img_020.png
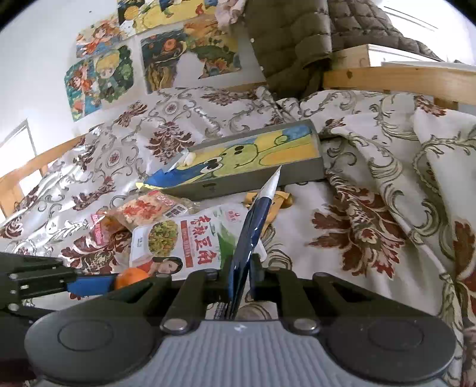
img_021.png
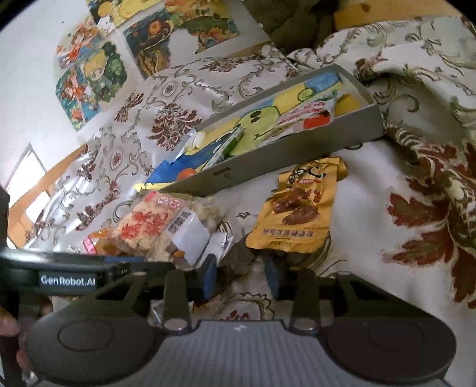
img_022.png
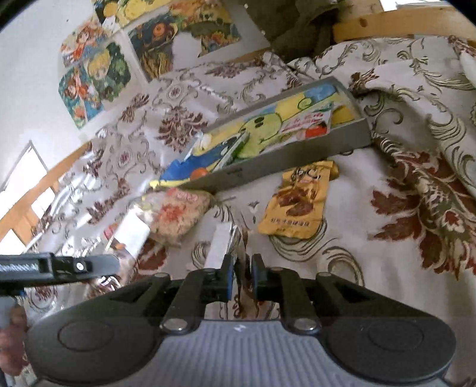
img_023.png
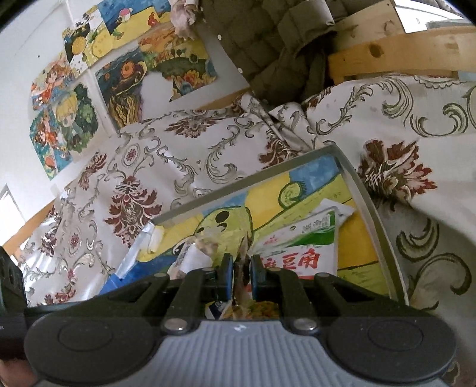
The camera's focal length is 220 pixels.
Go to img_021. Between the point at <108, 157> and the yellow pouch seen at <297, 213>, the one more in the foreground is the yellow pouch seen at <297, 213>.
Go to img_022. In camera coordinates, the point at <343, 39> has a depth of 43.3 cm.
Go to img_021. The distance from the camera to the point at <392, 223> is 12.0 cm.
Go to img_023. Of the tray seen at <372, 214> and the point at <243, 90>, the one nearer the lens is the tray seen at <372, 214>.
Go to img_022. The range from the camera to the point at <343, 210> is 18.8 cm.
